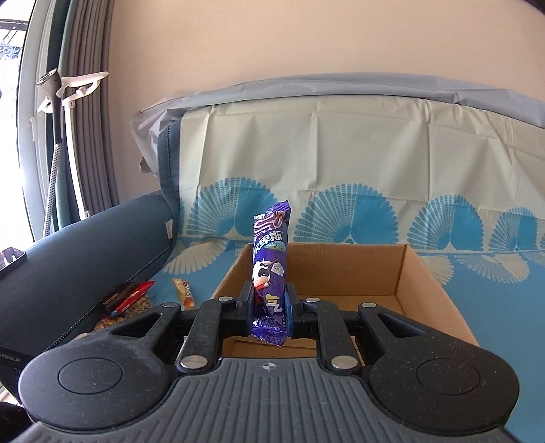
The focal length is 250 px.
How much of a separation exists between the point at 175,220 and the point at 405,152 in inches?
26.18

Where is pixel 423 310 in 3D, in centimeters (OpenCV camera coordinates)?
(21.3, 11.3, 29.6)

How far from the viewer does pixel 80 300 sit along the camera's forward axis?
0.36 meters

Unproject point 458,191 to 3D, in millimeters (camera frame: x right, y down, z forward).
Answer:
(523, -105, 560)

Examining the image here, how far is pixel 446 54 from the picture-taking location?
575 millimetres

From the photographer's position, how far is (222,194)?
651 millimetres

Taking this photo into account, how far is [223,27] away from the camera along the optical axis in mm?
707

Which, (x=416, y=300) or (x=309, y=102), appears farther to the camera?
(x=309, y=102)

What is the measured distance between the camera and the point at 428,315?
279mm

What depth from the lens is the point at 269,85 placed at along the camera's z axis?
656mm

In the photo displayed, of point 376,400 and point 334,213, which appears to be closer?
point 376,400

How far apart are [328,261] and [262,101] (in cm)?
48.9

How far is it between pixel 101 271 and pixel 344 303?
0.46 metres

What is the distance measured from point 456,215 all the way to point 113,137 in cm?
132.9

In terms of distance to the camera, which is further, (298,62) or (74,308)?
(298,62)

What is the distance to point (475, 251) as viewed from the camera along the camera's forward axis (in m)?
0.56

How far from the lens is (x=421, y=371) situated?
0.05 metres

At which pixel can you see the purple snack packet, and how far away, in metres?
[270, 252], 0.144 metres

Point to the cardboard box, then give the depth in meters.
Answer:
(344, 272), 0.419 meters
